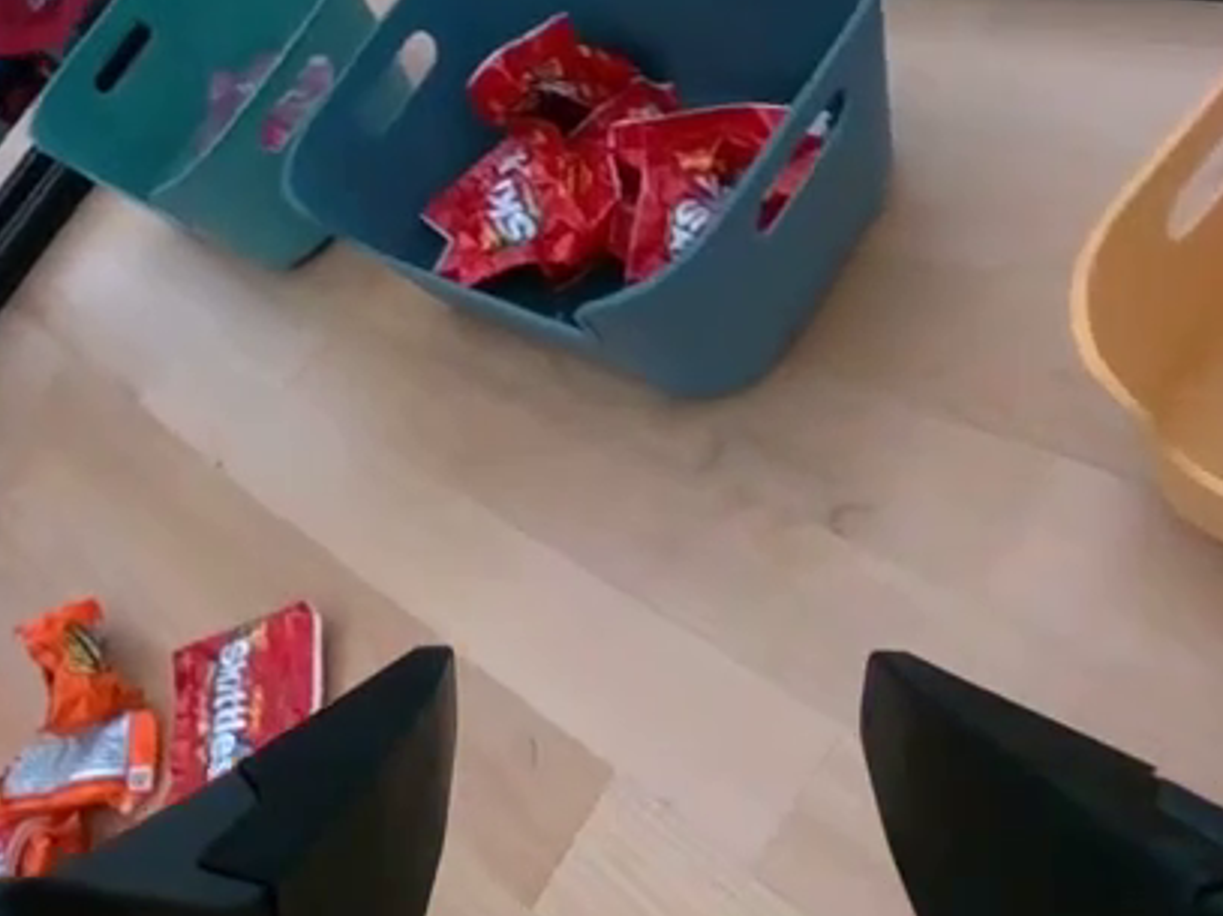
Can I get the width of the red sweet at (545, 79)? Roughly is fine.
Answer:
about 5 cm
